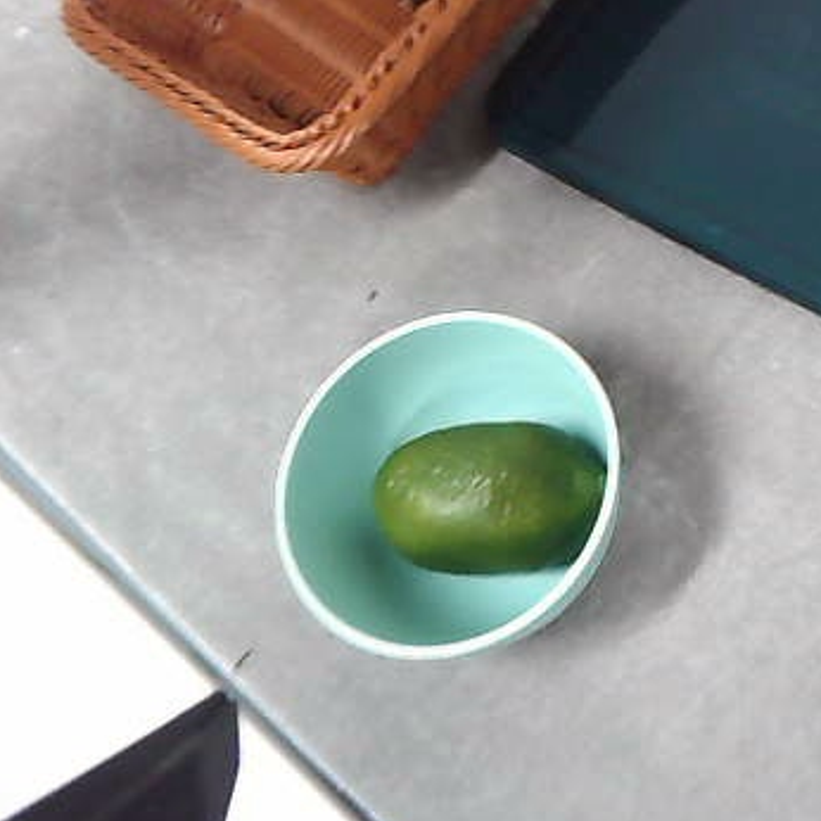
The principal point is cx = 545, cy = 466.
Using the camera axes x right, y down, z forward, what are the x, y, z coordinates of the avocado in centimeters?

-1.9, 0.9, 34.6

